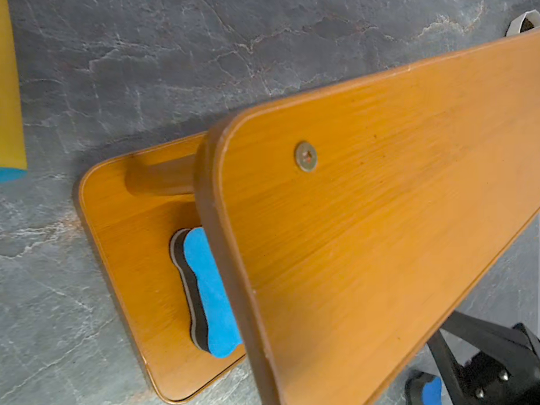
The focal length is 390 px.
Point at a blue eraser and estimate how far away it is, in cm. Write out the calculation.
Pixel: (217, 337)
Edge pixels: (180, 231), (223, 358)
Size in the image = sqrt((223 - 180)^2 + (358 - 231)^2) = 134 px
Actual size: about 7.1 cm
Depth = focal length * actual size / size in the image = 390 * 7.1 / 134 = 20.7 cm
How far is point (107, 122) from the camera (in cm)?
20.7
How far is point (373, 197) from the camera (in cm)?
12.9
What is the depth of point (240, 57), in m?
0.261
